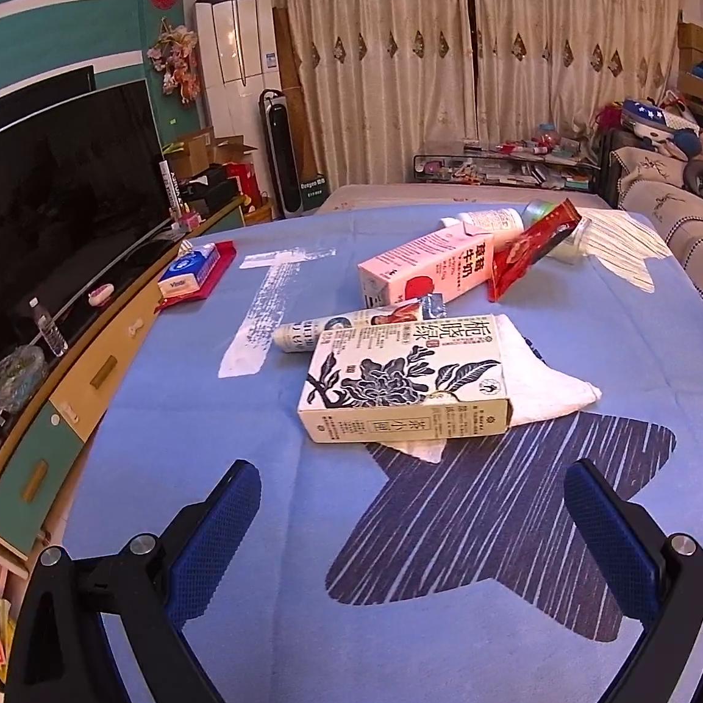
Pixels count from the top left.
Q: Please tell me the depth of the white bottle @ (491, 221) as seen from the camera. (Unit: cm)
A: 35.2 centimeters from the camera.
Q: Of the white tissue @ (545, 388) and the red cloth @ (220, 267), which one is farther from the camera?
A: The red cloth, I'd say.
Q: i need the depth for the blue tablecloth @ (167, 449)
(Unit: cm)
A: Looks like 22.0 centimeters.
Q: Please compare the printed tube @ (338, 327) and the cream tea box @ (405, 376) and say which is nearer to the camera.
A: The cream tea box sits closer.
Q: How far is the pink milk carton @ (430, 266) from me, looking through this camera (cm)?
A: Estimated at 28.0 centimeters.
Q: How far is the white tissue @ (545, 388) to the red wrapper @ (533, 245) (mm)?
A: roughly 137 millimeters
